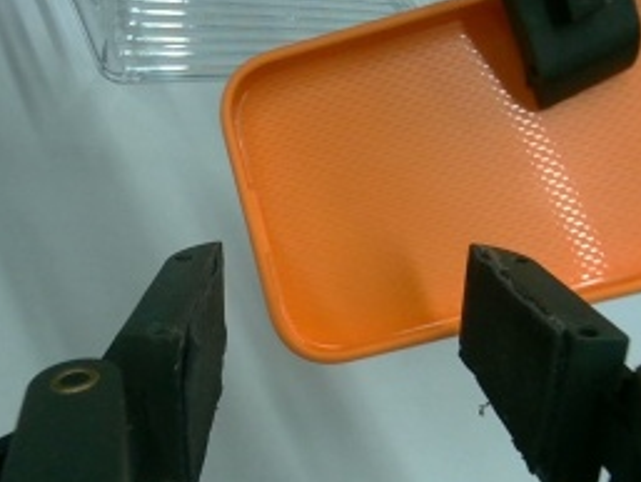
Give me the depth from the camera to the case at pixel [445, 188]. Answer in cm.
13.1 cm
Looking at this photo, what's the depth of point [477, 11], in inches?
5.0 in
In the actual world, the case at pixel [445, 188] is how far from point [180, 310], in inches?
3.1 in
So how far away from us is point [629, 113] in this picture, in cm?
13.0 cm
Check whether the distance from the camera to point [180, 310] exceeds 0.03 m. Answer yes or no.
yes
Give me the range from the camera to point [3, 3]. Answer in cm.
24.3 cm
